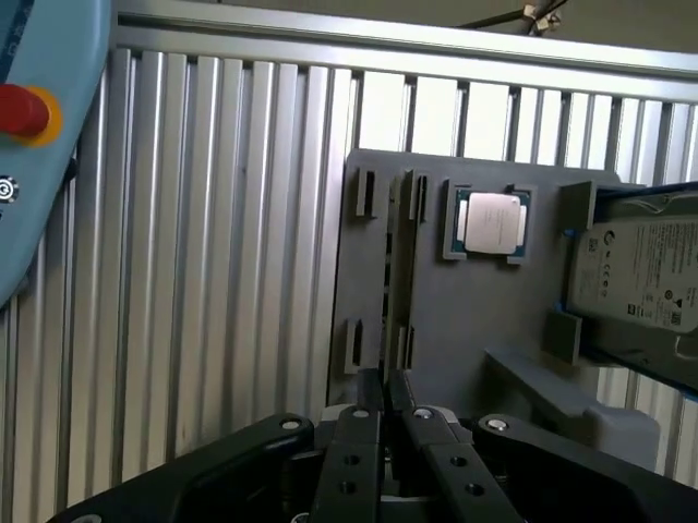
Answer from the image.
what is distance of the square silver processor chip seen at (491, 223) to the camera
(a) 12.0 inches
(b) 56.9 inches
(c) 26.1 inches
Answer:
a
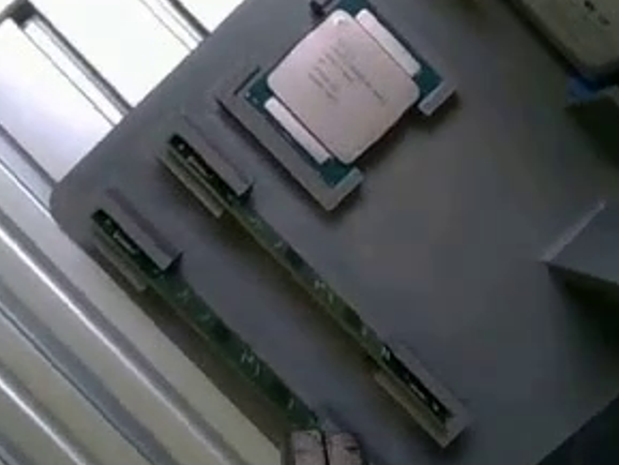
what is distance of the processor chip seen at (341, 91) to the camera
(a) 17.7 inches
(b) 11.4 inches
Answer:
b
